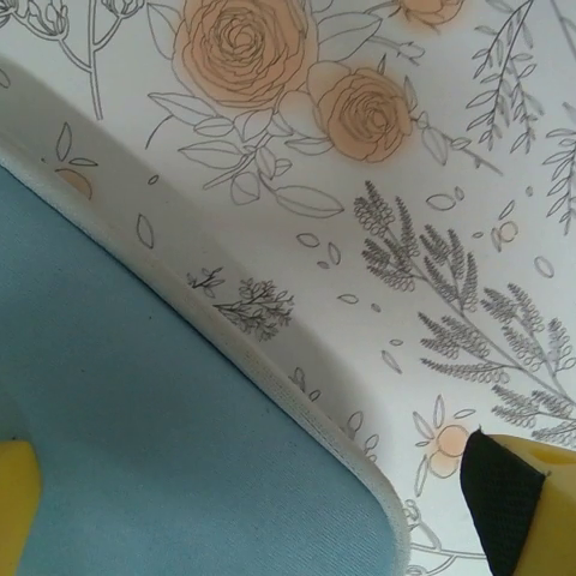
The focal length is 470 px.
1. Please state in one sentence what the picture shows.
The picture shows a close view of a light-blue fabric item with a pale raised edge on a white surface printed with flowers and leaves, with parts of yellow gripper fingers at the left and right edges.
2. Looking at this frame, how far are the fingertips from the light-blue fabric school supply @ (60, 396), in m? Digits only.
0.043
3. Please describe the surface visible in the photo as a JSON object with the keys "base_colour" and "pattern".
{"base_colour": "white", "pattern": "floral, with flowers, leaves and sprigs"}
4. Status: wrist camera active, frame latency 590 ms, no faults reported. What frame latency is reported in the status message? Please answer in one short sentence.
The reported frame latency is 590 ms.
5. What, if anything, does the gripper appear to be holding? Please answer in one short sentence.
The gripper does not appear to be holding anything, as its fingers are spread apart.
